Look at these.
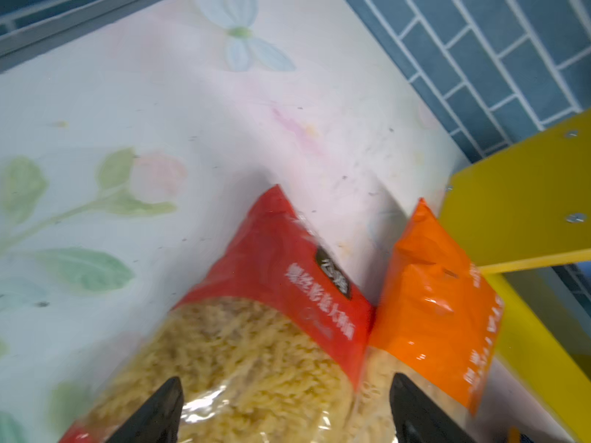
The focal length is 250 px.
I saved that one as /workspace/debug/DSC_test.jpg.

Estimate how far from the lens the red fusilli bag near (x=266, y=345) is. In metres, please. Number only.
0.153
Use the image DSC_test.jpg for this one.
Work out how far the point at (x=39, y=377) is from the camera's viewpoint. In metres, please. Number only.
0.134
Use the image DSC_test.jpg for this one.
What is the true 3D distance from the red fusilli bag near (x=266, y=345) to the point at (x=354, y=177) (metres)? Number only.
0.225
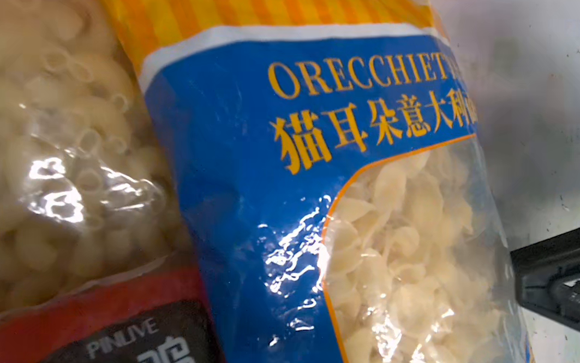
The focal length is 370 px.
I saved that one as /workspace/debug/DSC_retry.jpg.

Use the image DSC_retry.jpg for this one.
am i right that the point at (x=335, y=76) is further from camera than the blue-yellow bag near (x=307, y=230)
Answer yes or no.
yes
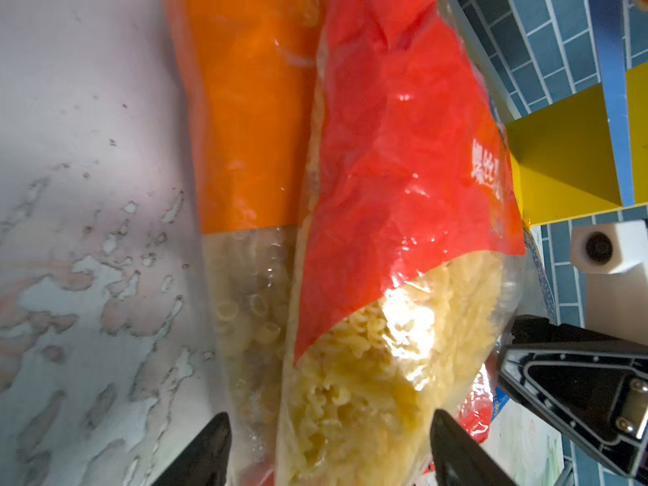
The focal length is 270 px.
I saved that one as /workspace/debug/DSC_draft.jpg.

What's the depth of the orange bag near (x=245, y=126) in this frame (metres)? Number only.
0.100
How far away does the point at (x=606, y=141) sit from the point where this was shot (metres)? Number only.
0.415
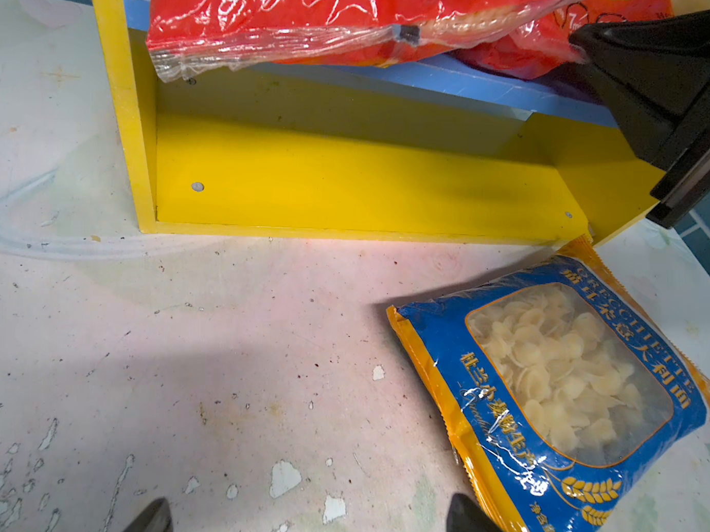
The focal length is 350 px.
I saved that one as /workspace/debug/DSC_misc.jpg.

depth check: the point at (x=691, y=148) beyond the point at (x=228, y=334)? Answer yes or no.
no
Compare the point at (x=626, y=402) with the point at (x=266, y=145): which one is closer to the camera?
point at (x=626, y=402)
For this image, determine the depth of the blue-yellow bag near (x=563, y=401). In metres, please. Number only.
0.255
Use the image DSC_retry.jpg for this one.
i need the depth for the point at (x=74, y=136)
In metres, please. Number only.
0.124
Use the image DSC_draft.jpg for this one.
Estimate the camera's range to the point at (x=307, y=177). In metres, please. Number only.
0.097
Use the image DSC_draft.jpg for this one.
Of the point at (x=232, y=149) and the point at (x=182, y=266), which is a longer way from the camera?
point at (x=182, y=266)
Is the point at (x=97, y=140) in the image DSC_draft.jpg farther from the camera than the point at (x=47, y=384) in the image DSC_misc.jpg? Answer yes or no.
no
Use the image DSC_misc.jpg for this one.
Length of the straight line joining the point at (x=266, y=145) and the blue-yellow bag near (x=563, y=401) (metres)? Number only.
0.309
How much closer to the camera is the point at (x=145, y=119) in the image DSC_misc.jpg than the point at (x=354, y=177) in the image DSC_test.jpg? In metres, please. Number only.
0.117
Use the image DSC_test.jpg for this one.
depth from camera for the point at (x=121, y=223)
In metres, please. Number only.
0.179
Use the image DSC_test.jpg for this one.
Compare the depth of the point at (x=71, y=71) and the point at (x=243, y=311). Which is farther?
point at (x=71, y=71)
